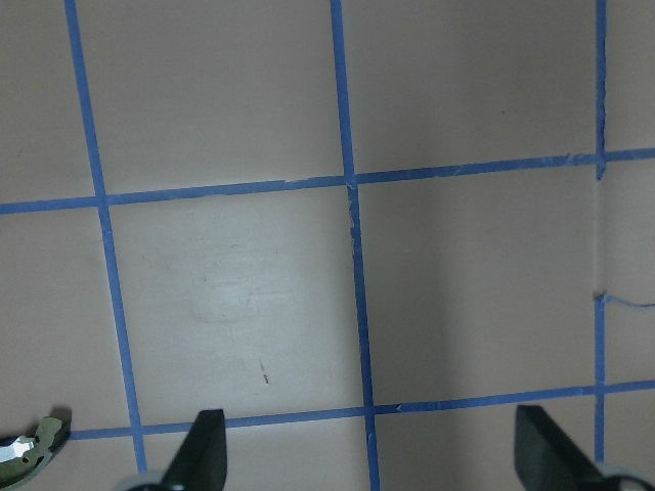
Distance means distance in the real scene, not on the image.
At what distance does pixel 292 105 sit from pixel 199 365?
10.82 inches

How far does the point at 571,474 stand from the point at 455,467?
44.1 centimetres

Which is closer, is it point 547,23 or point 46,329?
point 547,23

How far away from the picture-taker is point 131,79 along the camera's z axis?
1.447ft

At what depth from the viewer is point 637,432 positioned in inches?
19.78

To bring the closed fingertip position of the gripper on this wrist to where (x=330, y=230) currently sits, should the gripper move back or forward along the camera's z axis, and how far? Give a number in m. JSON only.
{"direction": "forward", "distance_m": 0.305}

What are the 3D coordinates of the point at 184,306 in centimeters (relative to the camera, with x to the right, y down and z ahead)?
(-14.5, 5.9, 47.4)

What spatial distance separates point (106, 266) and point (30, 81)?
0.185 meters

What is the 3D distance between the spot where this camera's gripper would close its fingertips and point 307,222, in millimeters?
316

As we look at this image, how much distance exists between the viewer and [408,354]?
1.593ft

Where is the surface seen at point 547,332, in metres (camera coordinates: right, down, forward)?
(0.221, 0.087, 0.484)

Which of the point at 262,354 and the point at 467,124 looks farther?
the point at 262,354

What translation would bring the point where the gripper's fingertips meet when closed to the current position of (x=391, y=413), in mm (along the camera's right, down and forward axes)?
(51, 116, 335)

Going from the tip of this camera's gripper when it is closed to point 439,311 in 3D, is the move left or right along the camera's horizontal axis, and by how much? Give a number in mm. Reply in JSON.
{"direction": "right", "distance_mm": 98}

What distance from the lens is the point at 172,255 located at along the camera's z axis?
0.467 meters

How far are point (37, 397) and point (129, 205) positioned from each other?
22.4 centimetres

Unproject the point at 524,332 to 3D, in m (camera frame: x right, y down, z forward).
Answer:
(0.198, 0.087, 0.484)

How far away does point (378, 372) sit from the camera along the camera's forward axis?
1.601 feet

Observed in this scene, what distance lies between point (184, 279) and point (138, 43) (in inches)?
8.86

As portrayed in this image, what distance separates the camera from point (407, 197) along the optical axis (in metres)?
0.462

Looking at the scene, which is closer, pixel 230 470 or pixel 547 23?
pixel 547 23

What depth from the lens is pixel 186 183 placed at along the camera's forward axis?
0.456 m

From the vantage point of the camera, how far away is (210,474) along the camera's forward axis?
12.8 centimetres

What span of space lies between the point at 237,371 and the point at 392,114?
0.980 feet

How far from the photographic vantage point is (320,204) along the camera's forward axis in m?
0.462
